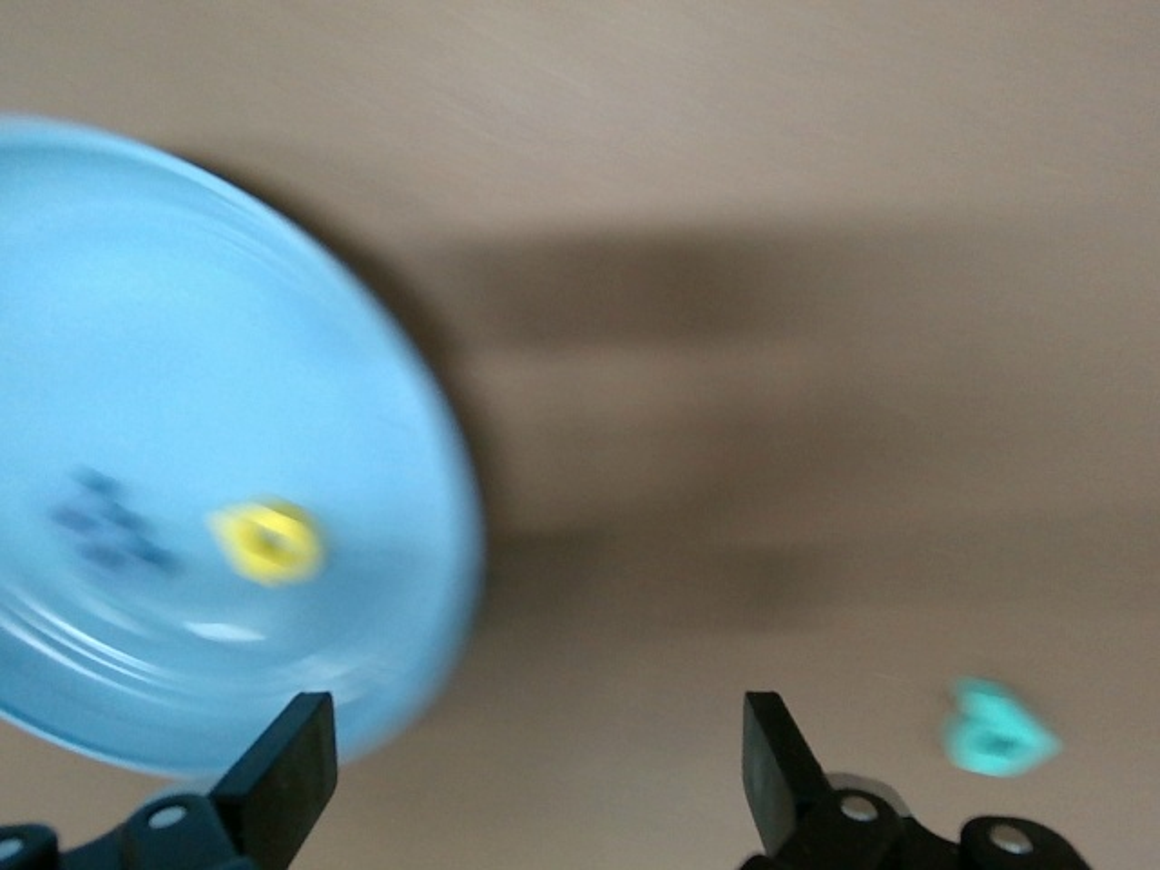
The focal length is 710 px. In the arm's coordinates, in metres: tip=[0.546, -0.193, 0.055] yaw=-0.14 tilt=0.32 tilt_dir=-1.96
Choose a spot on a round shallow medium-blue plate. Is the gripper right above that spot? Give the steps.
Round shallow medium-blue plate: pixel (200, 367)
Going straight down, the gripper lands at: (567, 567)
Offset right in the image ≈ -0.101 m
Offset up in the image ≈ 0.067 m
Image right, in the arm's axes = (cos(yaw), sin(yaw)) = (cos(-0.14), sin(-0.14)) = (0.990, -0.140)
Image up, in the arm's axes = (-sin(yaw), cos(yaw)) = (0.140, 0.990)
Move = offset right × image right + offset up × image up = -0.101 × (0.990, -0.140) + 0.067 × (0.140, 0.990) = (-0.091, 0.080) m
New position = tip + move = (0.546, -0.193) + (-0.091, 0.080) = (0.455, -0.113) m
Distance to move = √((-0.091)² + 0.080²) = 0.121 m
Lined up (within 0.02 m)? 0.121 ≥ 0.02, so no
